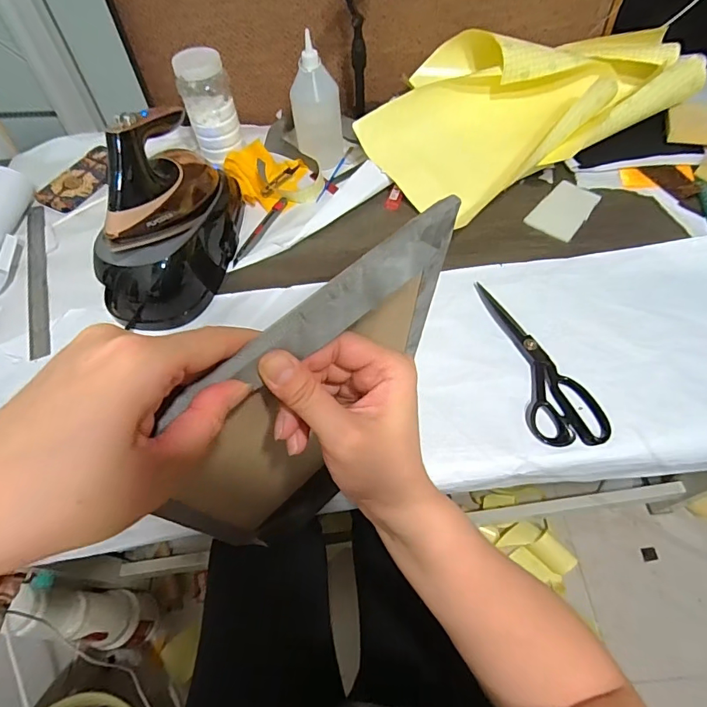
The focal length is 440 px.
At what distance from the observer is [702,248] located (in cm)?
61.9

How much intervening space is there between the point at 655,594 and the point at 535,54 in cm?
118.0

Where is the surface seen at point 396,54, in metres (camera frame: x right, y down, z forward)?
(0.078, -0.535, 0.795)

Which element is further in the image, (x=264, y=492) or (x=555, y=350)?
(x=555, y=350)

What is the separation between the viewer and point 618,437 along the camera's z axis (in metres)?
0.500

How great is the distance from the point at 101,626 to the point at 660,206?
4.225ft

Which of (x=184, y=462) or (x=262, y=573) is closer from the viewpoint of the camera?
(x=184, y=462)

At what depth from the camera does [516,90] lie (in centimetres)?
74.1

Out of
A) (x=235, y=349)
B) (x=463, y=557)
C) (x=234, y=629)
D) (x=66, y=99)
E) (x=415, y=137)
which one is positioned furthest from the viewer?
(x=66, y=99)

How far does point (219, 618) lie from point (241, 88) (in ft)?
2.855

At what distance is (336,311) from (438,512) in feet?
0.442

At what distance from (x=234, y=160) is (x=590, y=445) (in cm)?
67.5

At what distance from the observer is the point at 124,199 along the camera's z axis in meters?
0.534

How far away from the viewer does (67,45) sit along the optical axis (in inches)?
28.96

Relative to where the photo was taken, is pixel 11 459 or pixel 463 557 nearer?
pixel 11 459

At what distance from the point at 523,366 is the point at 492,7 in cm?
63.6

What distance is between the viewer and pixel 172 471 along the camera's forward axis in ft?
0.601

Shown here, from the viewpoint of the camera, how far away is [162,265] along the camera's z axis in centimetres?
57.4

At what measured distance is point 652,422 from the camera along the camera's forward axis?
0.512m

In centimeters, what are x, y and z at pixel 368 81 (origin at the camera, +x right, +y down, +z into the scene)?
(2.7, -50.2, 81.9)

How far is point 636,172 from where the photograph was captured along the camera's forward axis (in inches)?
28.41

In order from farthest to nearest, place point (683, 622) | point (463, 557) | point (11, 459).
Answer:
1. point (683, 622)
2. point (463, 557)
3. point (11, 459)

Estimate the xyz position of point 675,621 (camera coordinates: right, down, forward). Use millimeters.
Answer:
(748, 623, 1033)
